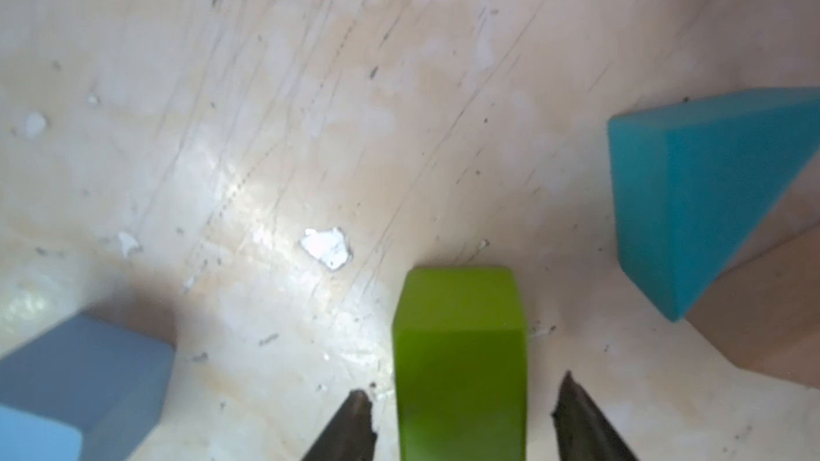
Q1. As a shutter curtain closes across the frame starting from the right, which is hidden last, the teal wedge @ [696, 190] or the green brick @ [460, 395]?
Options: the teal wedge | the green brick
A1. the green brick

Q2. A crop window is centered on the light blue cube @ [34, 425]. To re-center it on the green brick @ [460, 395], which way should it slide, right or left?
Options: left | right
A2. right

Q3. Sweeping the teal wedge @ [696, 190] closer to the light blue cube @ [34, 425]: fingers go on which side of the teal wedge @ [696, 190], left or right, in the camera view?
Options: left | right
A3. right

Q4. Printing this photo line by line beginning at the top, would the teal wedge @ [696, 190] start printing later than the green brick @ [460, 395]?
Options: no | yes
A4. no

